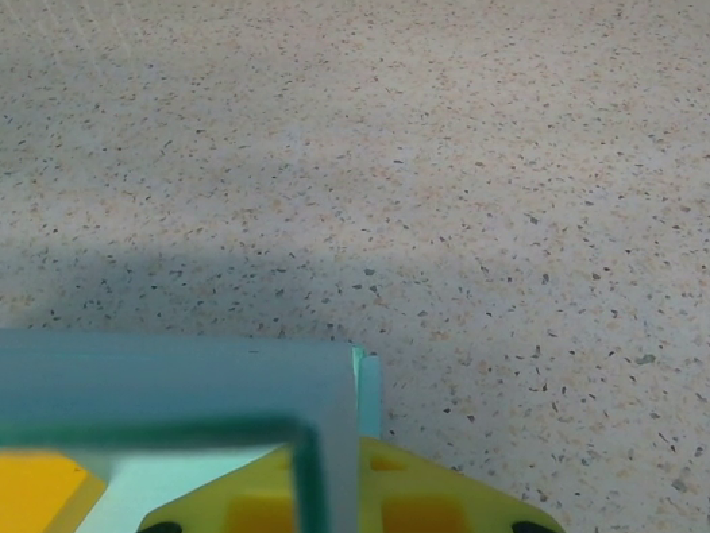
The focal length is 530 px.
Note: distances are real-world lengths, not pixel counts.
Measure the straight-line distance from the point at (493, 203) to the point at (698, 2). Somewhere around 9.2 inches.
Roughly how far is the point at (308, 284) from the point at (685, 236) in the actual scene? Looks like 6.4 inches.
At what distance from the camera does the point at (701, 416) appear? That's 7.2 inches.
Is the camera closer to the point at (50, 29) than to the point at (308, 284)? No.
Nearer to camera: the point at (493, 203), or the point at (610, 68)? The point at (493, 203) is the nearer one.
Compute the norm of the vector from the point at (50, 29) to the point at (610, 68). Somewhere around 14.6 inches.
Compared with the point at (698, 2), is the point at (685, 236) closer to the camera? Yes.
